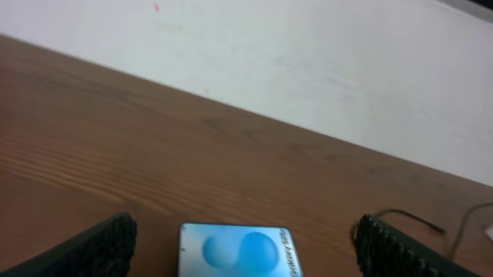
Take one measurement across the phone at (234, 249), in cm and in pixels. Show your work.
Real size ~ 15.6 cm
Edge pixels: (179, 249), (295, 249)
Size in pixels = 295 - 179 = 116 px
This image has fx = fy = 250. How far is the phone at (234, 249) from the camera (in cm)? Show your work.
Distance from the camera = focal length * real size / size in pixels = 250 * 15.6 / 116 = 33.6 cm
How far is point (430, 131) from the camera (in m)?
0.650
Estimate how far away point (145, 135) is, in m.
0.442
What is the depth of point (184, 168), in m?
0.411
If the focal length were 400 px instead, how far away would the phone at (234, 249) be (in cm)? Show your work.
Distance from the camera = focal length * real size / size in pixels = 400 * 15.6 / 116 = 53.8 cm
